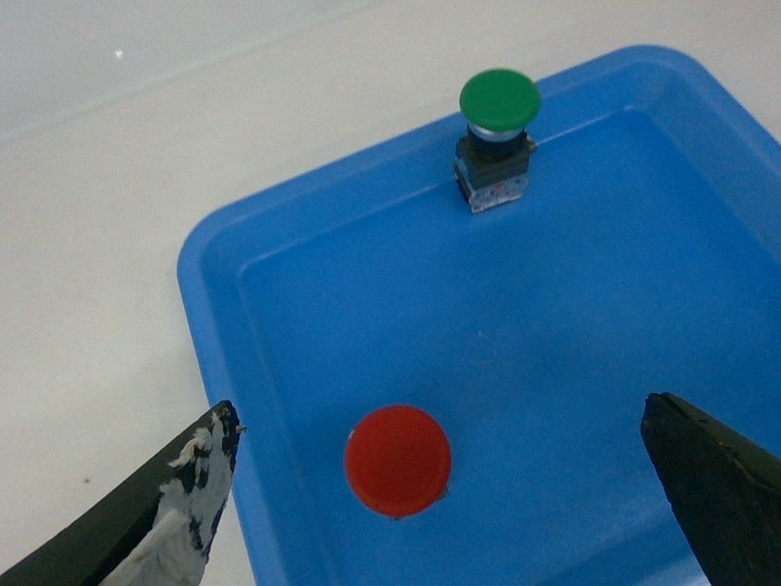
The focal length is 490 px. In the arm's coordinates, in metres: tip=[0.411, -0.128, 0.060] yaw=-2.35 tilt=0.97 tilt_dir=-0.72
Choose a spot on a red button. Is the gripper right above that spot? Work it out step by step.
Red button: at (398, 460)
Spot straight below the gripper: (450, 464)
Error right in the image ≈ -0.018 m
Error up in the image ≈ 0.002 m
Image right, in the arm's axes = (cos(yaw), sin(yaw)) = (cos(-2.35), sin(-2.35)) = (-0.703, -0.711)
Image up, in the arm's axes = (-sin(yaw), cos(yaw)) = (0.711, -0.703)
Move = error right · image right + error up · image up = -0.018 · (-0.703, -0.711) + 0.002 · (0.711, -0.703) = (0.014, 0.011) m
Target = tip + move = (0.411, -0.128) + (0.014, 0.011) = (0.425, -0.117) m
Distance to move = √(0.014² + 0.011²) = 0.018 m
Lined up (within 0.02 m)? 0.018 < 0.02, so yes
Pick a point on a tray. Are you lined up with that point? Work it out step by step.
Tray: at (220, 293)
Spot straight below the gripper: (450, 464)
Error right in the image ≈ -0.120 m
Error up in the image ≈ 0.100 m
Image right, in the arm's axes = (cos(yaw), sin(yaw)) = (cos(-2.35), sin(-2.35)) = (-0.703, -0.711)
Image up, in the arm's axes = (-sin(yaw), cos(yaw)) = (0.711, -0.703)
Move = error right · image right + error up · image up = -0.120 · (-0.703, -0.711) + 0.100 · (0.711, -0.703) = (0.155, 0.015) m
Target = tip + move = (0.411, -0.128) + (0.155, 0.015) = (0.566, -0.113) m
Distance to move = √(0.155² + 0.015²) = 0.156 m
Lined up (within 0.02 m)? 0.156 ≥ 0.02, so no
